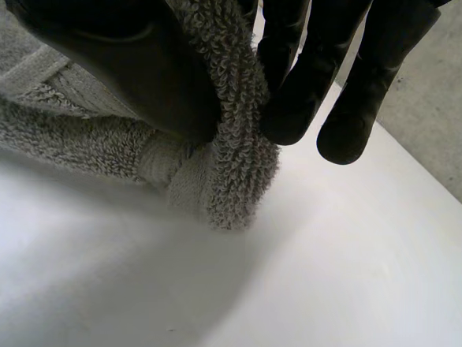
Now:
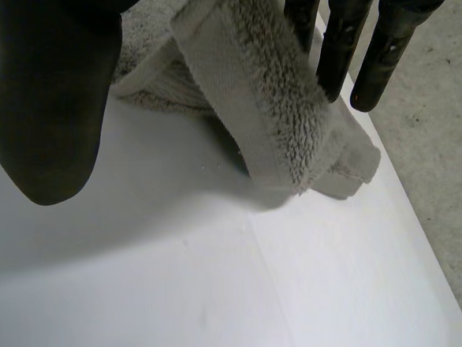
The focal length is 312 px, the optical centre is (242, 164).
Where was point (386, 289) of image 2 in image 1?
[405, 297]
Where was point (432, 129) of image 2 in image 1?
[418, 85]
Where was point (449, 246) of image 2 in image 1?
out of view
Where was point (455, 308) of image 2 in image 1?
out of view
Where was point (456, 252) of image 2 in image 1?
out of view
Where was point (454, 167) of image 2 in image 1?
[457, 116]
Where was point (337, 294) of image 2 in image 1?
[329, 342]
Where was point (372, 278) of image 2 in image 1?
[381, 294]
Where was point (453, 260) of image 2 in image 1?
out of view
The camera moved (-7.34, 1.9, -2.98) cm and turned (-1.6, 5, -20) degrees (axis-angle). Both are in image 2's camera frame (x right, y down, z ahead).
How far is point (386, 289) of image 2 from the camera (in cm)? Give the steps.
Match in image 1: (405, 297)
Lens distortion: small
Corrected for the turn = (405, 297) rotated by (1.6, -5, 20) degrees = (320, 323)
Parallax in x = 320 − 386 = -66 px
Pixels from centre = 320 − 242 = 78 px
Depth = (focal length × move right − pixels from centre × move ahead) ÷ parallax = (312 × (-7.34) − 78 × (-2.98)) ÷ (-66) = (-2290.08 − (-232.44)) ÷ (-66) = -2057.64 ÷ (-66) = 31.2 cm
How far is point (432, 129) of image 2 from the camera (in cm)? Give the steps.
Match in image 1: (418, 85)
Lens distortion: small
Corrected for the turn = (418, 85) rotated by (1.6, -5, 20) degrees = (402, 138)
Parallax in x = 402 − 432 = -30 px
Pixels from centre = 402 − 242 = 160 px
Depth = (focal length × move right − pixels from centre × move ahead) ÷ parallax = (312 × (-7.34) − 160 × (-2.98)) ÷ (-30) = (-2290.08 − (-476.8)) ÷ (-30) = -1813.28 ÷ (-30) = 60.4 cm
